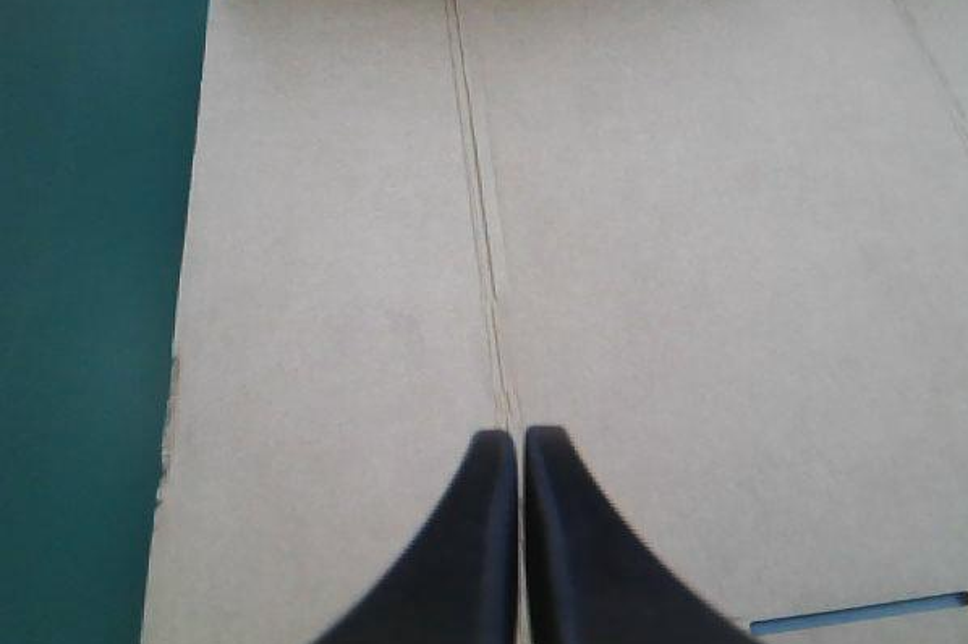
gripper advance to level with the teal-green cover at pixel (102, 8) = 10.6 in
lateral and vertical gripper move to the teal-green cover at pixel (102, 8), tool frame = left 6.9 in / up 2.2 in
